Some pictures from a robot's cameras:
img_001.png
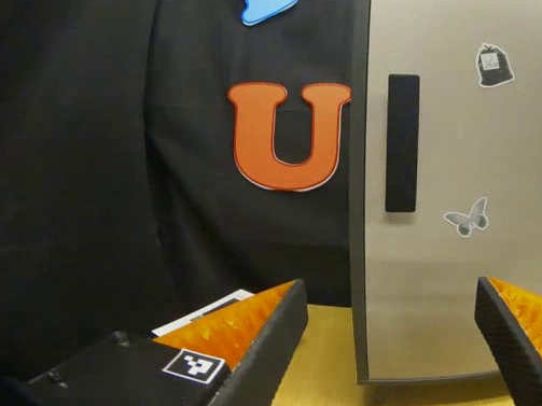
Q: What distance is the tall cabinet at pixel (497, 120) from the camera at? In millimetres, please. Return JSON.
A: {"answer_mm": 178}
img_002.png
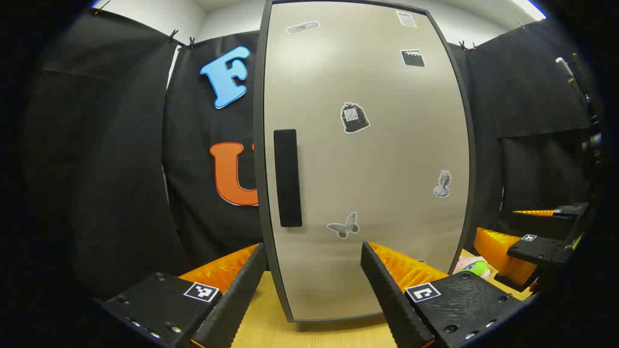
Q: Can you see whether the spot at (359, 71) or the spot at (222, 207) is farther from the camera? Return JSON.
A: {"answer": "spot at (222, 207)"}
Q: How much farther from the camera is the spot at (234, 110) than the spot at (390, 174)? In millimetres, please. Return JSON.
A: {"answer_mm": 488}
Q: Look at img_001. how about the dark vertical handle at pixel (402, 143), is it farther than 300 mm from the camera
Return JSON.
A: {"answer": false}
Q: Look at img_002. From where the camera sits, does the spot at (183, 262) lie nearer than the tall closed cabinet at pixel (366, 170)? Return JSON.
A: {"answer": false}
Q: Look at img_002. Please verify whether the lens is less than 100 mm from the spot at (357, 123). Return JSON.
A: {"answer": false}
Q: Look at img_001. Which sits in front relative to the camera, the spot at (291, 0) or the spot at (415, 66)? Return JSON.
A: {"answer": "spot at (415, 66)"}
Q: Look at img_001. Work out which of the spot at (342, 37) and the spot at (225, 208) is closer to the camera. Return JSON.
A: {"answer": "spot at (342, 37)"}
